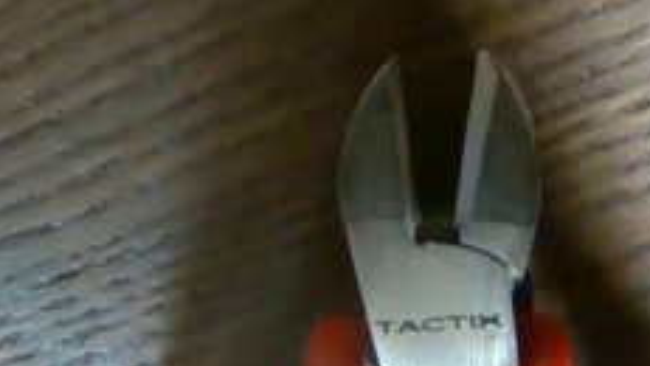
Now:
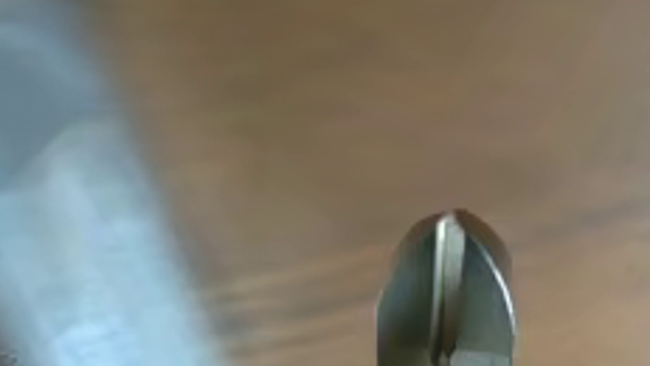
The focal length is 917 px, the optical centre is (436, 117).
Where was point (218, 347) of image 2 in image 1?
out of view
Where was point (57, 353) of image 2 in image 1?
out of view
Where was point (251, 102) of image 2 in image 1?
out of view
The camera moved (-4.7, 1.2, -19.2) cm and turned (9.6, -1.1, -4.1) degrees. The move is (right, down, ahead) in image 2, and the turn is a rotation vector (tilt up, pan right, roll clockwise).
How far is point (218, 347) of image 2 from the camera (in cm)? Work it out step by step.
Same point in image 1: out of view, so can't triangulate
Depth by eye ≈ 30.1 cm
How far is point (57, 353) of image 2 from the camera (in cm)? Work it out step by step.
Same point in image 1: out of view, so can't triangulate
Depth by eye ≈ 30.5 cm
